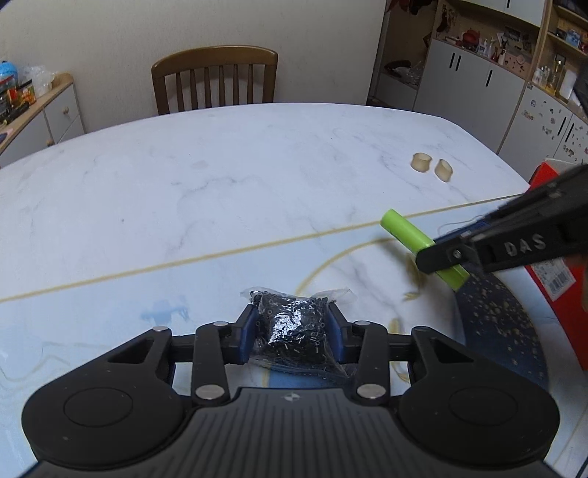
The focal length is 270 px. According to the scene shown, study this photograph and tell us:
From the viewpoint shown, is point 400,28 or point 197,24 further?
point 400,28

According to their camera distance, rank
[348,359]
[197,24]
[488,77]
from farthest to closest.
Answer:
[488,77], [197,24], [348,359]

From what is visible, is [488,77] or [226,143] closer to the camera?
[226,143]

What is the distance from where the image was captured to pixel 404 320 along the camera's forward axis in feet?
0.591

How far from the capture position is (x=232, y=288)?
186 millimetres

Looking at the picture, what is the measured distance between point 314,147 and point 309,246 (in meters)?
0.166

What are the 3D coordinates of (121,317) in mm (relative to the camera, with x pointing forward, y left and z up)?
(160, 117, -50)

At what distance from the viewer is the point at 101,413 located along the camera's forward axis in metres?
0.042

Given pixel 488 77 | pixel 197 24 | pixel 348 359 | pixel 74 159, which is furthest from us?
pixel 488 77

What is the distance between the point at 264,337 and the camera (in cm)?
12.4

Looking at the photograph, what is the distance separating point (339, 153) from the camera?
0.325 m

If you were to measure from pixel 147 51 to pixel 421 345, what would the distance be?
3.623ft

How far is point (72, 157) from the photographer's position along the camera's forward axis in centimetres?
29.0

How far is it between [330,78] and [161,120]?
96.1 centimetres

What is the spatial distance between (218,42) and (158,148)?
792 mm

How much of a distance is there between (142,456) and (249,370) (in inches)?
4.66

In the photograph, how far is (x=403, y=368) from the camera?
155mm

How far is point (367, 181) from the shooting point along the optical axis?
0.952ft

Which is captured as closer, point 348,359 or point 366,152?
point 348,359

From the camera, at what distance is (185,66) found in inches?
29.46

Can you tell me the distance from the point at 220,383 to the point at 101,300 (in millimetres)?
159

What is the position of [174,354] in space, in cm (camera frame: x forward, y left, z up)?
(8.8, 4.2, -3.9)

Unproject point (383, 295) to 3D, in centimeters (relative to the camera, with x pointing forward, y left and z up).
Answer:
(19.3, -6.8, -3.7)
